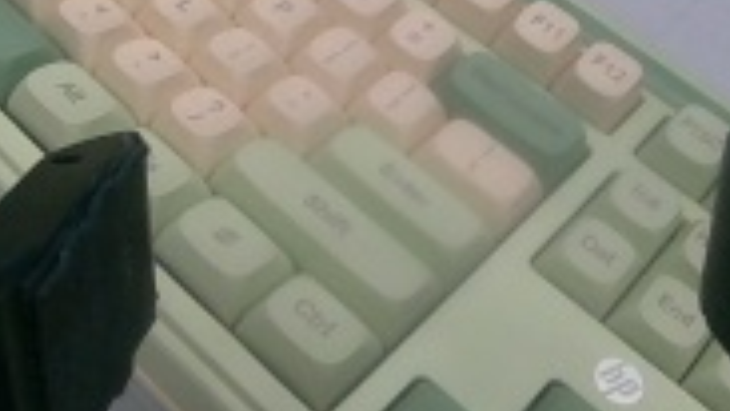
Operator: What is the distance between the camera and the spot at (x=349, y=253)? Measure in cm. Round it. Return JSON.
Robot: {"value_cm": 17}
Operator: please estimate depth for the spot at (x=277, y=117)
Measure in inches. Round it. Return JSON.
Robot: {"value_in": 7}
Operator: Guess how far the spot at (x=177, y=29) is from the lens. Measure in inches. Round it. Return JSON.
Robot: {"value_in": 8}
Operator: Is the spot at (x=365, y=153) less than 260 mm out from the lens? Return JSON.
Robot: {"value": true}
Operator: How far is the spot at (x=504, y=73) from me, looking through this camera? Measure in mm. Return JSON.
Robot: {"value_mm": 206}
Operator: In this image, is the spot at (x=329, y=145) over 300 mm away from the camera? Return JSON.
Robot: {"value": false}
